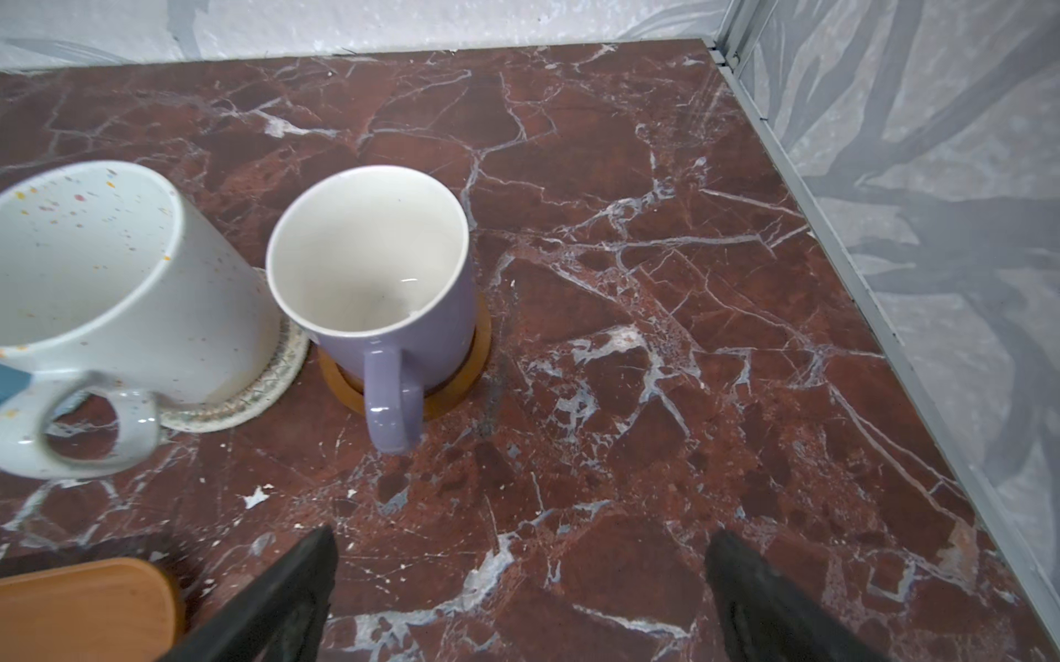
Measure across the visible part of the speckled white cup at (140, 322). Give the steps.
Physical size ≈ 12.5 cm
Opposite edges: (140, 166), (140, 461)
Apparent size = 461 - 166 = 295 px
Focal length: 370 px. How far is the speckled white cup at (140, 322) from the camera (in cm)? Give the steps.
Depth = focal length · physical size / apparent size = 370 · 12.5 / 295 = 15.7 cm
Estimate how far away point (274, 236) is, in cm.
16.2
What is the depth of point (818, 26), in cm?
35.7
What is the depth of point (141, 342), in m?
0.152
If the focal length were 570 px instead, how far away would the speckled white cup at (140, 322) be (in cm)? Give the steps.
Depth = focal length · physical size / apparent size = 570 · 12.5 / 295 = 24.2 cm
